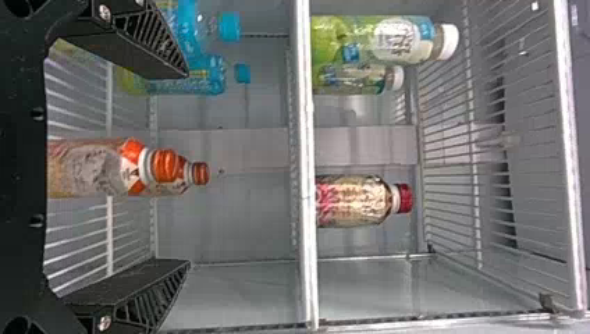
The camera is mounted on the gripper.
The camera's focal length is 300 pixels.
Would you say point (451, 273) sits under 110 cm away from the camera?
yep

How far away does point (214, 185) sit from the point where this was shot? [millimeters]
Looks like 643 mm.

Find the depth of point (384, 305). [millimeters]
388 mm from the camera.

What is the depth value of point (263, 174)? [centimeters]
65 cm.

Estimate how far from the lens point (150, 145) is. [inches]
Roughly 24 in from the viewpoint.

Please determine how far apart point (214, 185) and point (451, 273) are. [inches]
Straight line: 19 in.

